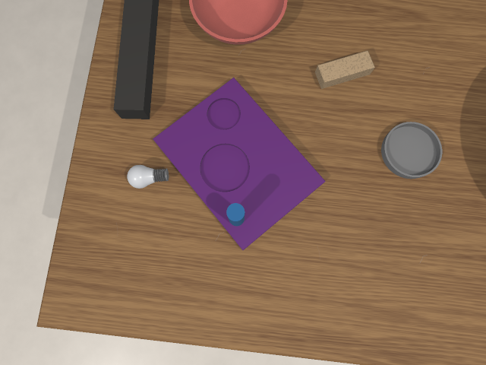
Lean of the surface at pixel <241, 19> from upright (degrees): 90
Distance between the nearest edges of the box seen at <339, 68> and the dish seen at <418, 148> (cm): 5.8
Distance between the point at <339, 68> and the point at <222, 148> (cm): 13.4
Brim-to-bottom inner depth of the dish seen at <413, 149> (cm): 0.7
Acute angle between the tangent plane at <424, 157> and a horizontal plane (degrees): 0
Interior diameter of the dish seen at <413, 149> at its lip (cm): 4.9
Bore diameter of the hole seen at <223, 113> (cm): 3.1
